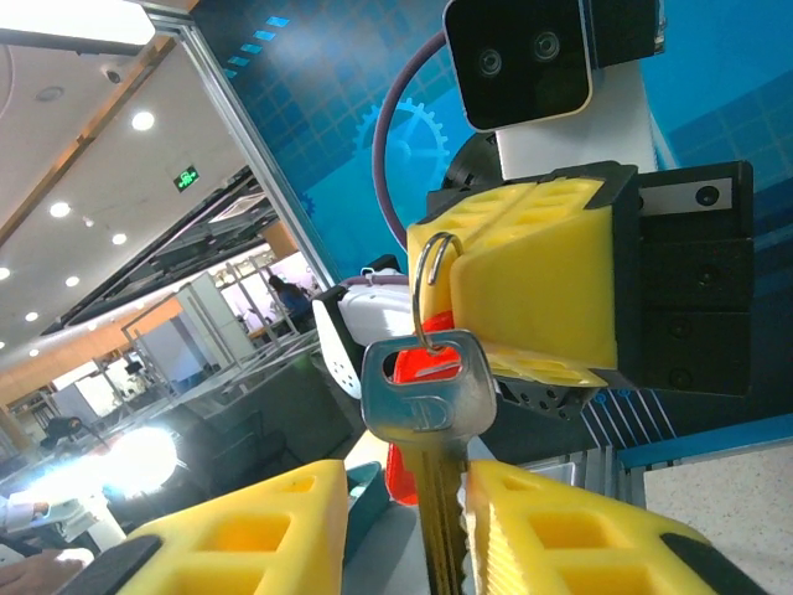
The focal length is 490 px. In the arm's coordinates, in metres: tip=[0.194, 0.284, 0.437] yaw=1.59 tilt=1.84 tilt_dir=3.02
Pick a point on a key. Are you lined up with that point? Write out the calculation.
Key: pixel (430, 418)
Going straight down, the gripper lands at: (429, 524)
Offset right in the image ≈ 0.010 m
Offset up in the image ≈ -0.003 m
Image right, in the arm's axes = (cos(yaw), sin(yaw)) = (cos(1.59), sin(1.59)) = (-0.019, 1.000)
Image up, in the arm's axes = (-sin(yaw), cos(yaw)) = (-1.000, -0.019)
Move = offset right · image right + offset up · image up = 0.010 · (-0.019, 1.000) + (-0.003) · (-1.000, -0.019) = (0.003, 0.010) m
Target = tip + move = (0.194, 0.284) + (0.003, 0.010) = (0.197, 0.294) m
Distance to move = √(0.003² + 0.010²) = 0.010 m
Lined up (within 0.02 m)? 0.010 < 0.02, so yes
